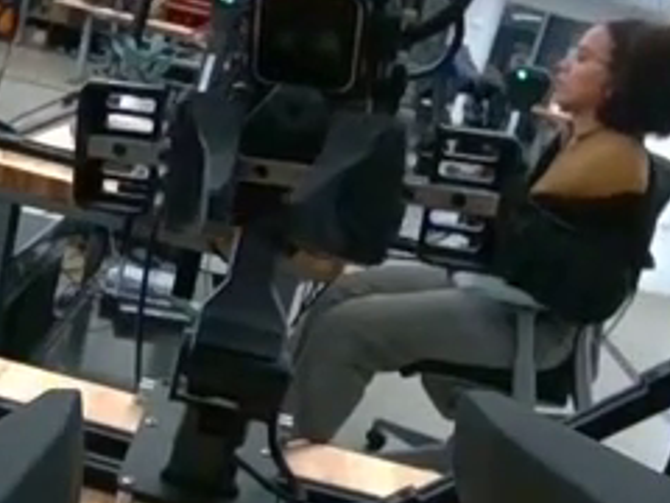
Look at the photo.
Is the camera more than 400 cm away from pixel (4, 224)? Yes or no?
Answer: No
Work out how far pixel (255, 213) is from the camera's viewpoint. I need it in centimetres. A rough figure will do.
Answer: 40 cm
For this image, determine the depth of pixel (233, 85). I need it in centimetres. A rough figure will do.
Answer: 40 cm
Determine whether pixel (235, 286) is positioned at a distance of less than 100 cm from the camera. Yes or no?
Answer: Yes
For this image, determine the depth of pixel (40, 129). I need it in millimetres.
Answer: 2004 mm
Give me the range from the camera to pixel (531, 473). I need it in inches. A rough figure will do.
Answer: 4 in
